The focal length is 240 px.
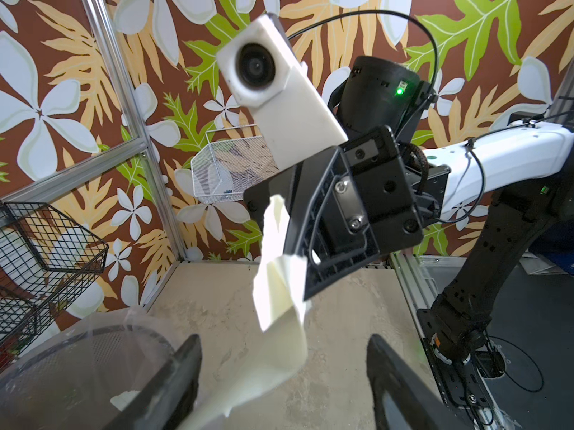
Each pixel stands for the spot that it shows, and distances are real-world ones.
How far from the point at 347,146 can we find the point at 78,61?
2.139 feet

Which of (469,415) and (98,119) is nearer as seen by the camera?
(469,415)

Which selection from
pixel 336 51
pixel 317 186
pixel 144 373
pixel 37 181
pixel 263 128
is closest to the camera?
pixel 317 186

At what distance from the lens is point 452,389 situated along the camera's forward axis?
471 millimetres

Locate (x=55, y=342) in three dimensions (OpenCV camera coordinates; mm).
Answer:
(-289, 149, 298)

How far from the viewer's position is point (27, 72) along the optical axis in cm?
41.2

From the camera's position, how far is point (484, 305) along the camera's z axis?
1.370ft

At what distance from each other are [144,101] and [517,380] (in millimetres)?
1027

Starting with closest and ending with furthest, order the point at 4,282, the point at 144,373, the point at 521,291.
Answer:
the point at 144,373 → the point at 4,282 → the point at 521,291

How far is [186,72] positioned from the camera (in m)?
0.587

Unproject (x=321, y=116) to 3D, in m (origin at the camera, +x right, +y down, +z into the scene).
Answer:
(0.021, -0.057, 0.148)

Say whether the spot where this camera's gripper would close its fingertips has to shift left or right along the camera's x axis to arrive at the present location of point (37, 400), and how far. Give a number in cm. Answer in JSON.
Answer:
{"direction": "left", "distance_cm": 29.8}

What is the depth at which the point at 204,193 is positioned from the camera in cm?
63.7

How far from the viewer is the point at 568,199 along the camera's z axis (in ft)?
0.993

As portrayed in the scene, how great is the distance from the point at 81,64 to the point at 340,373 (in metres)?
0.829

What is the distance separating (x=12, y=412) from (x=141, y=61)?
65.2 centimetres

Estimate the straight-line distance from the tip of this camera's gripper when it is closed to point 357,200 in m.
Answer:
0.081

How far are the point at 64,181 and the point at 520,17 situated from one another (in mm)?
927

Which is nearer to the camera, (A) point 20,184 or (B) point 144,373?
(B) point 144,373

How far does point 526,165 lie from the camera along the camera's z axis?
27.8cm

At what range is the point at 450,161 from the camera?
0.259 meters

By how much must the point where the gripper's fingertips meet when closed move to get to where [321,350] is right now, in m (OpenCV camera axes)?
(0.079, 0.240, 0.457)

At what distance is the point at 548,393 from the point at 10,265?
97.0cm

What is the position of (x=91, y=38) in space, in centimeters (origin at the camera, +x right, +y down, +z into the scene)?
(-43.9, -37.0, 53.0)

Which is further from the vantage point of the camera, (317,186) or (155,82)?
(155,82)

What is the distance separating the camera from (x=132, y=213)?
0.667 meters

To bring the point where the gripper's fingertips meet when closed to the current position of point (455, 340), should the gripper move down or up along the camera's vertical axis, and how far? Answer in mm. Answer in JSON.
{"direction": "down", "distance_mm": 173}
